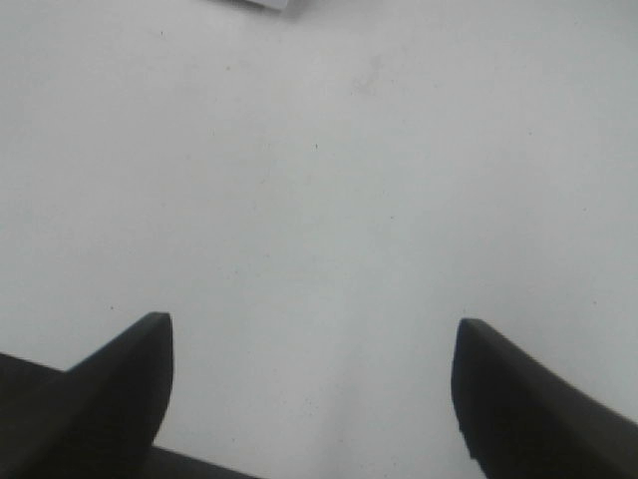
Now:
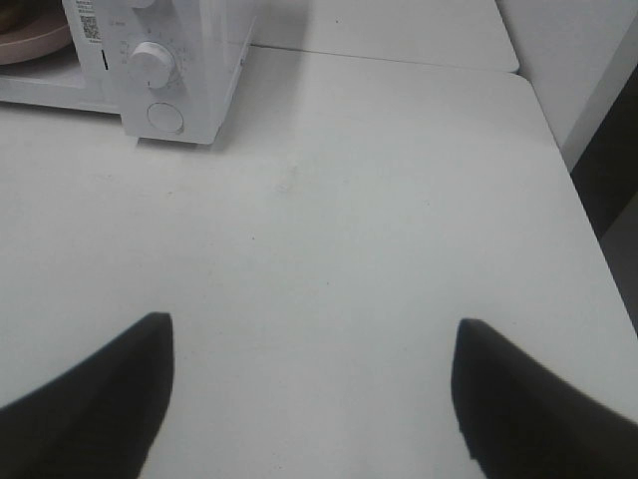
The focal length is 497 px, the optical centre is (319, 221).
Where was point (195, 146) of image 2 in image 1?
[263, 8]
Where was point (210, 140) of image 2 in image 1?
[283, 4]
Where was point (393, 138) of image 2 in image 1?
[507, 32]
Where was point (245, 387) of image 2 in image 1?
[287, 323]
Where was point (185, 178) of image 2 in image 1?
[248, 50]
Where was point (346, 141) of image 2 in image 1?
[448, 28]
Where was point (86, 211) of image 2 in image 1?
[131, 76]
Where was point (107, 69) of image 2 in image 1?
out of view
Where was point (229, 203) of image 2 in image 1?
[295, 93]
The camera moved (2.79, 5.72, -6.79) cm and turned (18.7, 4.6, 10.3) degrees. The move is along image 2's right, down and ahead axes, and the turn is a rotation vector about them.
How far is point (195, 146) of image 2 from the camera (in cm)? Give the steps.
Same point in image 1: (263, 8)
Lens distortion: small
With the camera's turn undone = (263, 8) rotated by (-18.7, -4.6, -10.3) degrees = (207, 195)
Disparity in y = 195 - 146 = 49 px
Pixels from centre = 195 - 221 = -26 px
Depth = (focal length * move down - pixels from centre * move ahead) / disparity = (497 * 5.72 - (-26) * (-6.79)) / 49 = (2842.84 - 176.54) / 49 = 2666.3 / 49 = 54.4 cm
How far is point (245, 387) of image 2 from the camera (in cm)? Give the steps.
Same point in image 1: (287, 323)
Lens distortion: small
With the camera's turn undone = (287, 323) rotated by (-18.7, -4.6, -10.3) degrees = (277, 521)
Disparity in y = 521 - 387 = 134 px
Pixels from centre = 521 - 221 = 300 px
Depth = (focal length * move down - pixels from centre * move ahead) / disparity = (497 * 5.72 - 300 * (-6.79)) / 134 = (2842.84 - (-2037)) / 134 = 4879.84 / 134 = 36.4 cm
